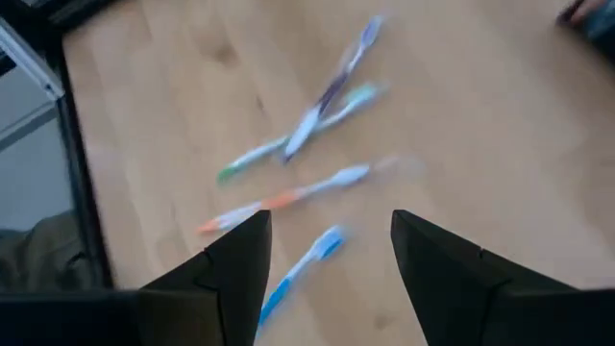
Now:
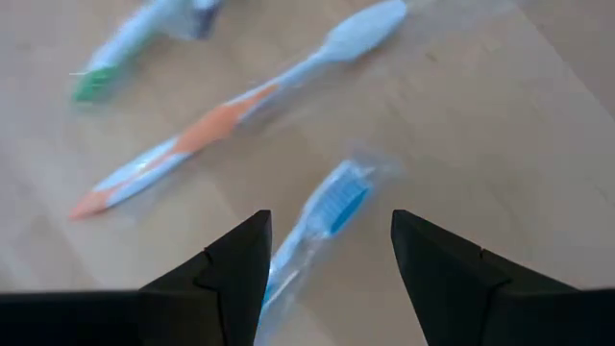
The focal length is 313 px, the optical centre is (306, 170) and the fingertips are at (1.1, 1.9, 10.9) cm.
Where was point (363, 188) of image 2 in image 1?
[339, 238]
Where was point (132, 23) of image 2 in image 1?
[256, 150]
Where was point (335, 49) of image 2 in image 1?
[338, 180]
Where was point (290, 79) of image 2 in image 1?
[318, 188]
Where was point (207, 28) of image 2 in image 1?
[287, 162]
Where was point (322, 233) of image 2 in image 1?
[317, 257]
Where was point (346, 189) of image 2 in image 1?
[331, 237]
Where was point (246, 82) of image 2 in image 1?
[299, 185]
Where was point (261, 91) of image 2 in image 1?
[305, 191]
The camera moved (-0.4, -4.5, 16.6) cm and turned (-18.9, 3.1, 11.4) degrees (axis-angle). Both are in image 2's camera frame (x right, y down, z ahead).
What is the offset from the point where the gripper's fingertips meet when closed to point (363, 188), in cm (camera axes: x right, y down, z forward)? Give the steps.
Match in image 1: (339, 238)
Lens distortion: small
Corrected for the turn = (339, 238) rotated by (18.9, -3.1, -11.4) degrees = (324, 128)
Parallax in y = 128 - 188 = -60 px
Pixels from centre = 128 - 170 = -42 px
Depth = (focal length × move down - pixels from centre × move ahead) / parallax = (313 × (-4.5) - (-42) × 16.6) / (-60) = (-1408.5 - (-697.2)) / (-60) = -711.3 / (-60) = 11.9 cm
Right of the camera = (x - centre x) × depth / focal length = (363 - 306) × 11.9 / 313 = 2.2 cm
Down from the camera = (y - centre y) × depth / focal length = (188 - 170) × 11.9 / 313 = 0.7 cm
From the fingertips = (right, down, depth) - fingertips = (2.2, 0.7, 11.9) - (1.1, 1.9, 10.9) = (1.1, -1.2, 1.0) cm
Between the fingers? maybe
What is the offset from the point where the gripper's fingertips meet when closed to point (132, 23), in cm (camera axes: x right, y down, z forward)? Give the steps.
Match in image 1: (256, 150)
Lens distortion: small
Corrected for the turn = (256, 150) rotated by (18.9, -3.1, -11.4) degrees = (220, 53)
Parallax in x = 220 - 132 = 88 px
Pixels from centre = 220 - 306 = -86 px
Depth = (focal length × move right - pixels from centre × move ahead) / parallax = (313 × (-0.4) - (-86) × 16.6) / 88 = (-125.2 - (-1427.6)) / 88 = 1302.4 / 88 = 14.8 cm
Right of the camera = (x - centre x) × depth / focal length = (132 - 306) × 14.8 / 313 = -8.2 cm
Down from the camera = (y - centre y) × depth / focal length = (23 - 170) × 14.8 / 313 = -7.0 cm
From the fingertips = (right, down, depth) - fingertips = (-8.2, -7.0, 14.8) - (1.1, 1.9, 10.9) = (-9.3, -8.9, 3.9) cm
Between the fingers? no
